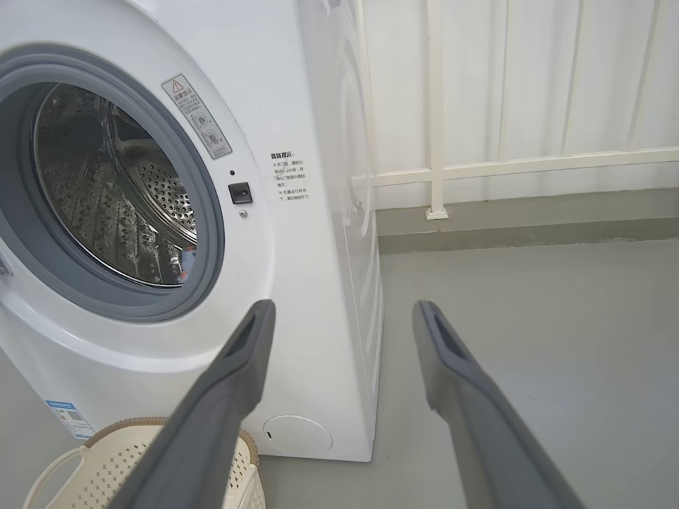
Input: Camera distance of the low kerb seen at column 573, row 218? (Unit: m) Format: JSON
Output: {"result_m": 1.073}
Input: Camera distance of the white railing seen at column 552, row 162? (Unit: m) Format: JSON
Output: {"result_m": 1.080}
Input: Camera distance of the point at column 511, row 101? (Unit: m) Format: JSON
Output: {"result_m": 1.030}
